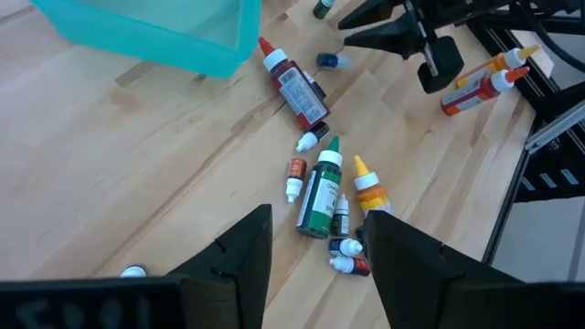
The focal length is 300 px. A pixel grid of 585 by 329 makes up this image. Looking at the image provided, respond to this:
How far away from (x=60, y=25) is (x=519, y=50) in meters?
0.56

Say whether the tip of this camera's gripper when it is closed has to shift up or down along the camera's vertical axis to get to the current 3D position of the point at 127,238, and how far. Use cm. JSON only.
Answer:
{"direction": "down", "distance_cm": 4.4}

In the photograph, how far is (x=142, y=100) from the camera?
0.956 ft

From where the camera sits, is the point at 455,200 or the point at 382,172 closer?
the point at 382,172

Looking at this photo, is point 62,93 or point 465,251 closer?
point 62,93

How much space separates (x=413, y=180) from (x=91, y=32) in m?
0.40

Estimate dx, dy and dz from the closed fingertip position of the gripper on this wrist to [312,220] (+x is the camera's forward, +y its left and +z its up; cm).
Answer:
(19.3, -0.7, -3.5)

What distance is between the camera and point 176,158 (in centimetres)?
29.3

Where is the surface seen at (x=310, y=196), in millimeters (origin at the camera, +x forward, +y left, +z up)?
(316, -16, -31)

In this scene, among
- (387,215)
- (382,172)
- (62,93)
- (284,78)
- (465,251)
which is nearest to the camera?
(387,215)

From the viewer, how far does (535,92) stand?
0.58 m

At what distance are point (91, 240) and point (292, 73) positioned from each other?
0.25 meters

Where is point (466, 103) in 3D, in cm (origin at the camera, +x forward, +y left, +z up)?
(44.8, -26.2, 9.7)

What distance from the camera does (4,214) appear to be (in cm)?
23.0

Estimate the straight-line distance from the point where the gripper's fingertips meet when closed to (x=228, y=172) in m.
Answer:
0.22

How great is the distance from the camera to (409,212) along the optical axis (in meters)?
0.40

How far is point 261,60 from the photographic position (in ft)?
1.17

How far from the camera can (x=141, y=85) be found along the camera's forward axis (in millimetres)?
294

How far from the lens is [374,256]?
9.7 centimetres

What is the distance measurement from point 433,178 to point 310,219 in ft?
0.76

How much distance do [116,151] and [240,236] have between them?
248mm

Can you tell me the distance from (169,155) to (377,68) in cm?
31.5

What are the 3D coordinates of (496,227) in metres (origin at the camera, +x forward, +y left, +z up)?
(0.465, -0.320, -0.095)

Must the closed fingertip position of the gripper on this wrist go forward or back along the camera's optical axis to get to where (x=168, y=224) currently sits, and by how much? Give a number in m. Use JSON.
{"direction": "forward", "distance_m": 0.167}

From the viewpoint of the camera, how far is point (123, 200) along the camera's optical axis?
0.27 meters

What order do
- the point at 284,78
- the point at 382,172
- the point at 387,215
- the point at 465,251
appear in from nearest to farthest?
the point at 387,215 < the point at 284,78 < the point at 382,172 < the point at 465,251

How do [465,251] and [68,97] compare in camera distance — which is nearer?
[68,97]
